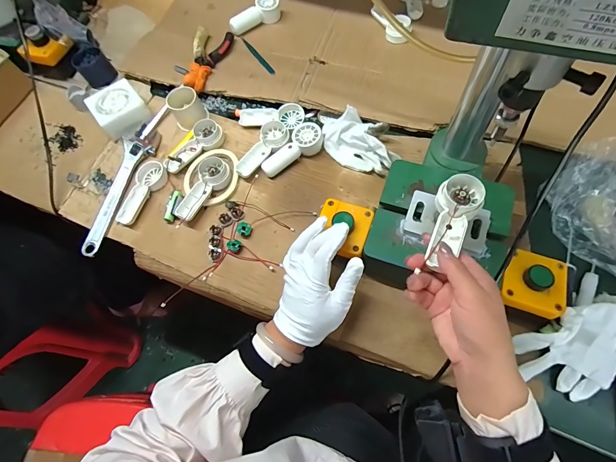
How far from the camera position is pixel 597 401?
0.361 m

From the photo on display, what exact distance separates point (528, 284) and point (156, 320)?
3.770 ft

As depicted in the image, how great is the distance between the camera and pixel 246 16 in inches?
26.34

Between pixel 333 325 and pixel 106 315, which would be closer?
pixel 333 325

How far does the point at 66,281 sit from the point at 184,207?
1.459ft

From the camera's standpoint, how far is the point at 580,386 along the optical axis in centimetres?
36.2

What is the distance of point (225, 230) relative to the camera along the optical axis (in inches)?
19.99

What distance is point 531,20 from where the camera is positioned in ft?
0.471

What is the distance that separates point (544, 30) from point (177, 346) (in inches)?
47.30

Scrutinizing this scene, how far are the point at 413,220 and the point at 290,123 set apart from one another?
0.290 m

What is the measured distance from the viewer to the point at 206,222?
1.708 feet

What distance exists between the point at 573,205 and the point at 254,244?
0.437 m

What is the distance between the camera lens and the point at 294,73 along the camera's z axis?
0.622 metres

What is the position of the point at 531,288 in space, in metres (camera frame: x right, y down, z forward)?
(0.255, 0.066, 0.370)

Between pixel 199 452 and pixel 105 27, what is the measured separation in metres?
0.831

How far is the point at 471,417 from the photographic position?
28.4 centimetres

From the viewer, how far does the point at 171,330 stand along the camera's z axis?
113.8 centimetres

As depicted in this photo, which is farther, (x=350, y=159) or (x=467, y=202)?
(x=350, y=159)

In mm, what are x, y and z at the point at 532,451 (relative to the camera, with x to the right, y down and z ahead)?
(186, 182, 266)

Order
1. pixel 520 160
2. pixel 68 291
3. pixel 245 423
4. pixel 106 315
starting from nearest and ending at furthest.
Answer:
pixel 245 423, pixel 520 160, pixel 68 291, pixel 106 315

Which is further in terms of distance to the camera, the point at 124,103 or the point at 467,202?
the point at 124,103

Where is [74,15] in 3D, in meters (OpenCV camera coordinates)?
(-0.493, -0.456, 0.733)

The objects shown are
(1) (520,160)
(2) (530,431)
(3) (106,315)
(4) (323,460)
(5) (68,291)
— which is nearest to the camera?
(2) (530,431)
